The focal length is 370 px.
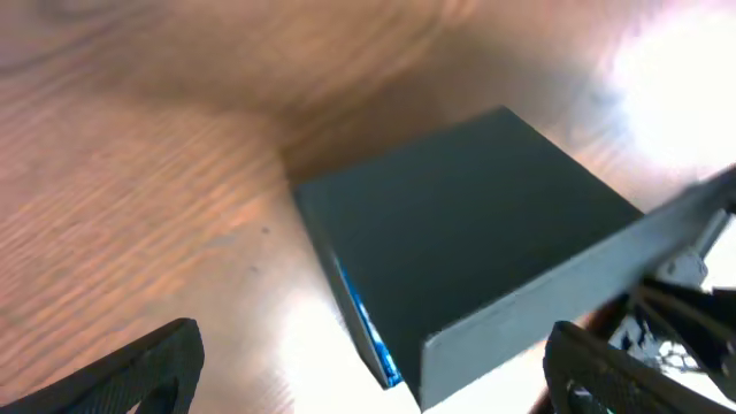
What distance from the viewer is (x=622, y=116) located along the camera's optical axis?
490 mm

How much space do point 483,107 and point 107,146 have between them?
1.258 feet

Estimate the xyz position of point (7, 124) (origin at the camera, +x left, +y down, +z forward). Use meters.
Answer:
(0.301, -0.069, 0.307)

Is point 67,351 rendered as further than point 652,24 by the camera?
No

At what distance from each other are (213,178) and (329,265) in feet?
0.45

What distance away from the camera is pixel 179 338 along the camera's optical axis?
0.285ft

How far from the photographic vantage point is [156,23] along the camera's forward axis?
1.119ft

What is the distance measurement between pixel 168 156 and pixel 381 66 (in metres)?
0.23

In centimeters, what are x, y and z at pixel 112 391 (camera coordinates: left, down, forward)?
(4.6, 3.3, 6.6)

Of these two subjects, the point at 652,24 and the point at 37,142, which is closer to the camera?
the point at 37,142

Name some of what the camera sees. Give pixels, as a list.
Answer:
- lid (461, 219)

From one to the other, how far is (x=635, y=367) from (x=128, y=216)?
1.215 feet

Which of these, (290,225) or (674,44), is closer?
(290,225)

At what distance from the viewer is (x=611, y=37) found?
1.609 ft

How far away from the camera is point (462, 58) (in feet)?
1.40

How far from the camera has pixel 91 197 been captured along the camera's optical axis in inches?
12.61

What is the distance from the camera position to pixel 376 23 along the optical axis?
1.314ft

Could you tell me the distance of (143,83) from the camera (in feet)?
1.10
